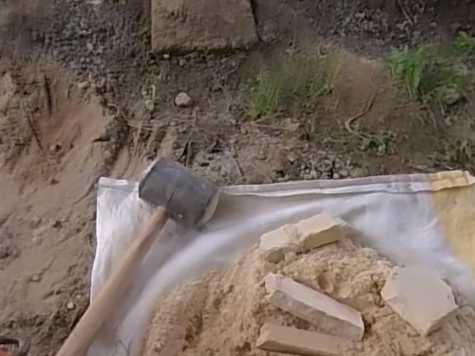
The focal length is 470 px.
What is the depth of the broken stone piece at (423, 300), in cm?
50.8
